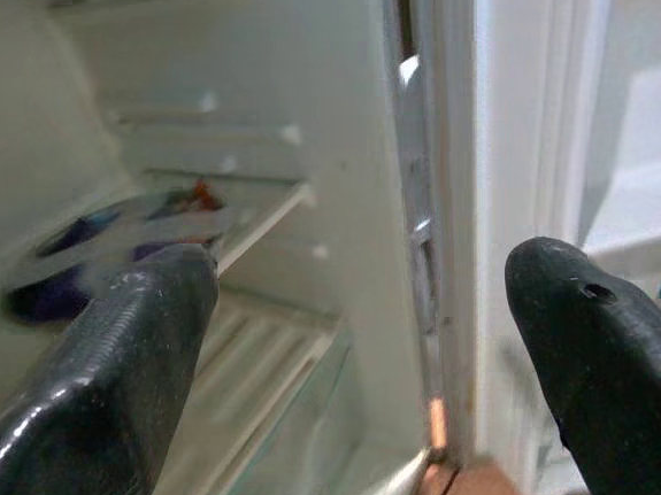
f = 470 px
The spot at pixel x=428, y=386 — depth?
54.2 cm
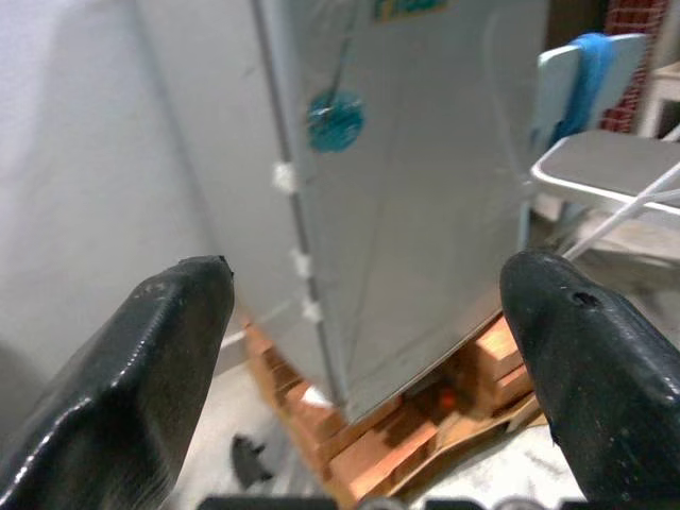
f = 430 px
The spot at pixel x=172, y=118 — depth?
82.0 cm
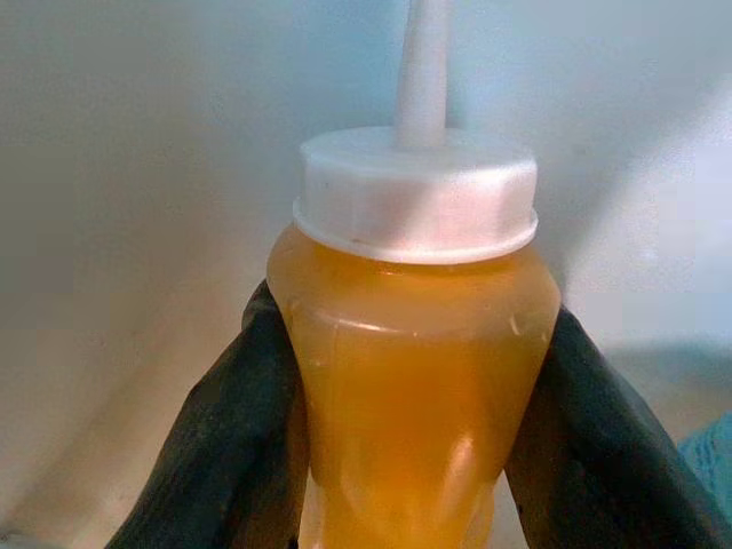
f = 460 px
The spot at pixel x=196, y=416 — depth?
6.0 cm
